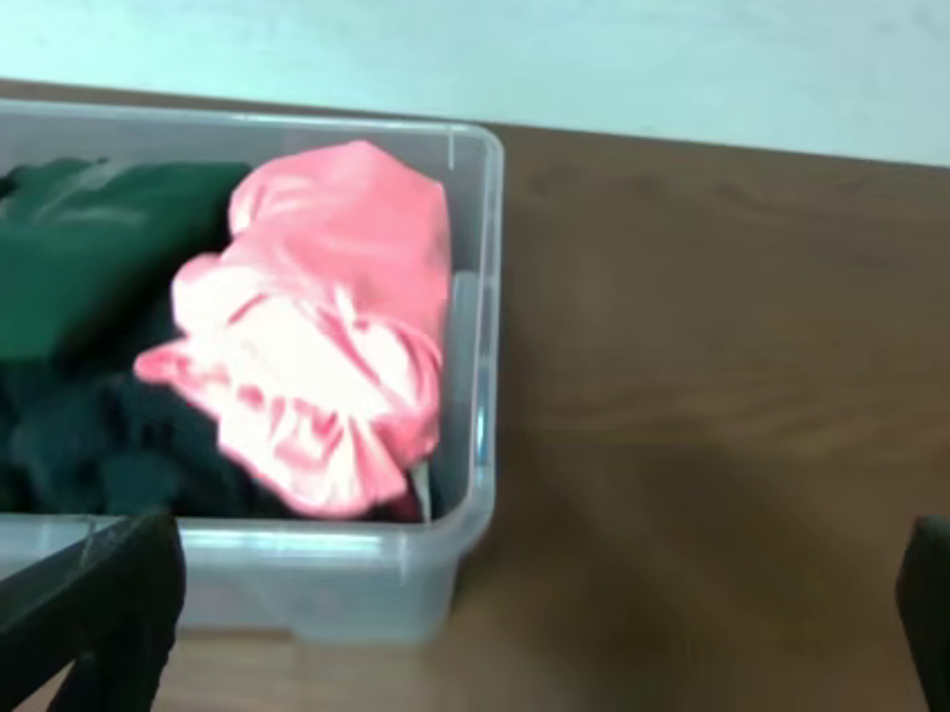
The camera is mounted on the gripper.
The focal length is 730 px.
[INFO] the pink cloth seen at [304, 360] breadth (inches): 5
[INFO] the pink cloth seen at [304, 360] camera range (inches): 12
